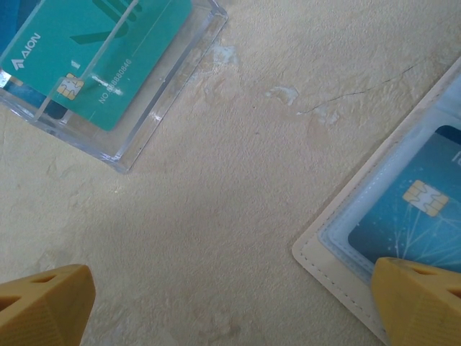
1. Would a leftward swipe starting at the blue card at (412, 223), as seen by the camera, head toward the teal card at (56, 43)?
Yes
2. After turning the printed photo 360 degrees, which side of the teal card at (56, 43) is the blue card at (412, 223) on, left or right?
Right
